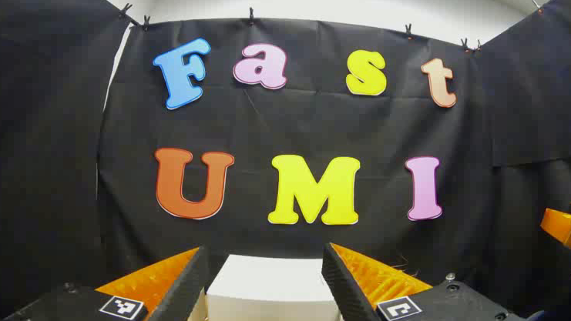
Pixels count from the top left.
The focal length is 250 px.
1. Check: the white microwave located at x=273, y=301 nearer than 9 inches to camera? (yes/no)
No
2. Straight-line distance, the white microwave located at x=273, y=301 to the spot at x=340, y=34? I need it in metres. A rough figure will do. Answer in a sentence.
The segment joining the white microwave located at x=273, y=301 and the spot at x=340, y=34 has a length of 1.11 metres.
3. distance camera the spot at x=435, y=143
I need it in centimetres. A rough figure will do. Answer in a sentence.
From the lens, the spot at x=435, y=143 is about 86 centimetres away.
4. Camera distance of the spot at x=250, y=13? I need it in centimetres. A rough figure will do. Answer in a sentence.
The spot at x=250, y=13 appears at a camera distance of 90 centimetres.
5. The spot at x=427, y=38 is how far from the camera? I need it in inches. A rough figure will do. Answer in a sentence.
The spot at x=427, y=38 sits 37 inches from the camera.
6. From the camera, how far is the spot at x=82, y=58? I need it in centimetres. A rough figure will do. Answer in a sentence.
The range from the camera to the spot at x=82, y=58 is 61 centimetres.
